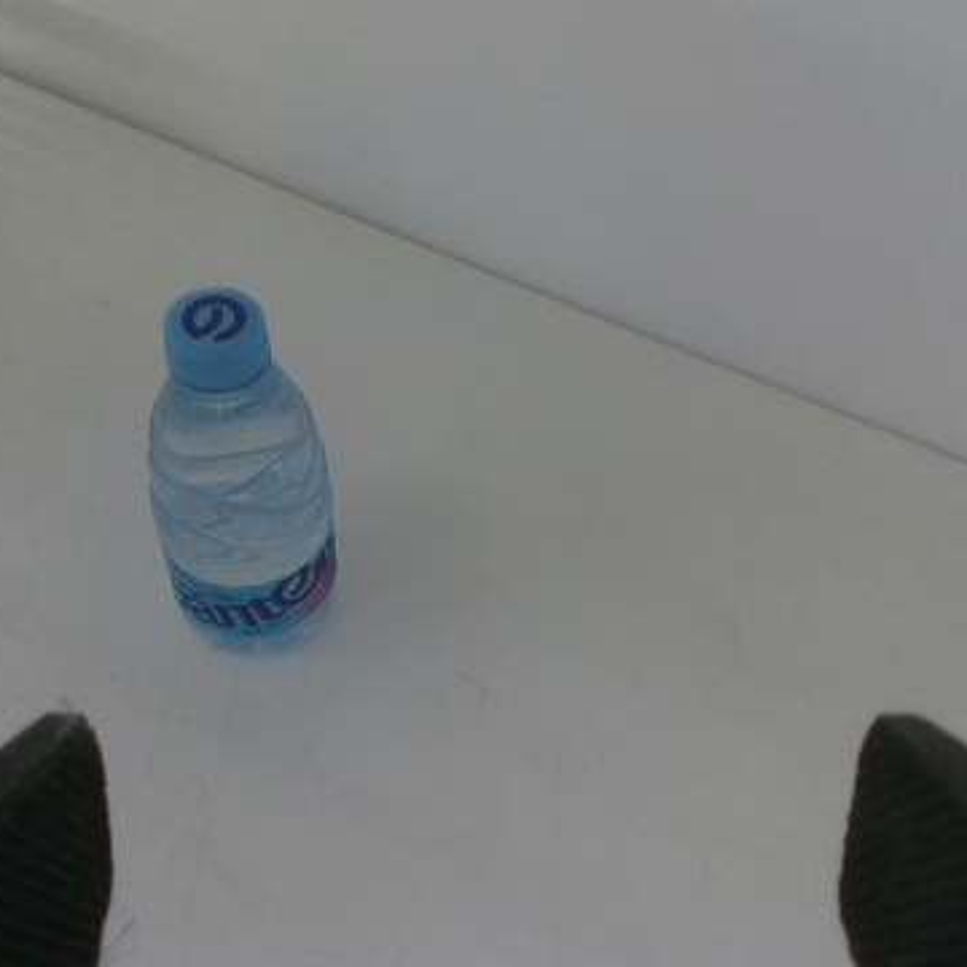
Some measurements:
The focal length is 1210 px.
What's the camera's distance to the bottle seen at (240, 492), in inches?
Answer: Looks like 15.9 in.
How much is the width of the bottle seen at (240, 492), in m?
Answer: Looks like 0.060 m.
